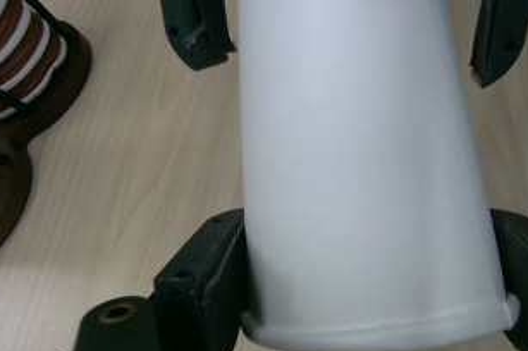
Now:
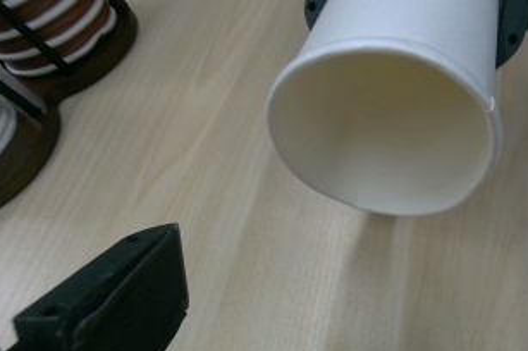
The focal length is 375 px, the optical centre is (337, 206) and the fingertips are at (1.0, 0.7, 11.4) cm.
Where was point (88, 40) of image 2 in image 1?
[43, 76]
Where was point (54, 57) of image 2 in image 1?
[11, 101]
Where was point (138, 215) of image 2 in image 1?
[120, 253]
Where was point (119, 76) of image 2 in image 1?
[81, 108]
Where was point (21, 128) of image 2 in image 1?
out of view
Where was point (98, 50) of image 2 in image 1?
[55, 85]
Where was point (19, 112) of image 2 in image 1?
out of view
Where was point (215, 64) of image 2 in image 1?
[174, 84]
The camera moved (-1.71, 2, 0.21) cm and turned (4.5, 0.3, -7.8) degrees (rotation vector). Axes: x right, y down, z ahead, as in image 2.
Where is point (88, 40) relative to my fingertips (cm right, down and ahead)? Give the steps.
Same point in image 1: (43, 76)
Lens distortion: small
Corrected for the turn = (43, 76) rotated by (-4.5, -0.3, 7.8) degrees = (66, 70)
Parallax in y = 70 - 40 = 30 px
Pixels from centre = 70 - 206 = -136 px
Depth = (focal length * move down - pixels from centre * move ahead) / parallax = (375 * 2 - (-136) * 0.21) / 30 = (750 - (-28.56)) / 30 = 778.56 / 30 = 26.0 cm
Right of the camera ~ -17.5 cm
Down from the camera ~ -11.7 cm
From the fingertips = (right, down, depth) - fingertips = (-17.5, -11.7, 26.0) - (1.0, 0.7, 11.4) = (-18.5, -12.4, 14.6) cm
Between the fingers? no
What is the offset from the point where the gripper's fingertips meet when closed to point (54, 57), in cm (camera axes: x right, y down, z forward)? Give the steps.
Same point in image 1: (11, 101)
Lens distortion: small
Corrected for the turn = (11, 101) rotated by (-4.5, -0.3, 7.8) degrees = (30, 89)
Parallax in y = 89 - 57 = 32 px
Pixels from centre = 89 - 206 = -117 px
Depth = (focal length * move down - pixels from centre * move ahead) / parallax = (375 * 2 - (-117) * 0.21) / 32 = (750 - (-24.57)) / 32 = 774.57 / 32 = 24.2 cm
Right of the camera ~ -18.5 cm
Down from the camera ~ -9.8 cm
From the fingertips = (right, down, depth) - fingertips = (-18.5, -9.8, 24.2) - (1.0, 0.7, 11.4) = (-19.5, -10.5, 12.8) cm
Between the fingers? no
